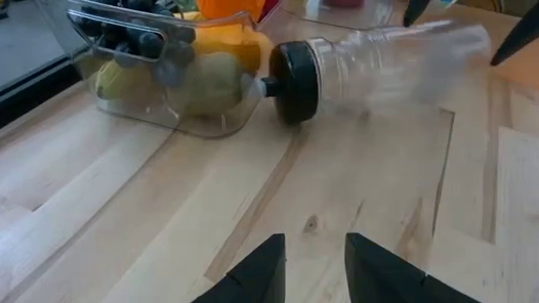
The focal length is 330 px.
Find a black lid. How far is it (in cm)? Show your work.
Position in the image: (290, 82)
Opposite edges: (285, 42), (296, 124)
Size in pixels = sqrt((296 - 285)^2 + (124 - 42)^2) = 83 px
True size: about 6.7 cm
Depth = focal length * true size / size in pixels = 330 * 6.7 / 83 = 26.6 cm
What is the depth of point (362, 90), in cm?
29.0
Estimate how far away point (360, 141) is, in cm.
30.2
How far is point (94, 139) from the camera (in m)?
0.28
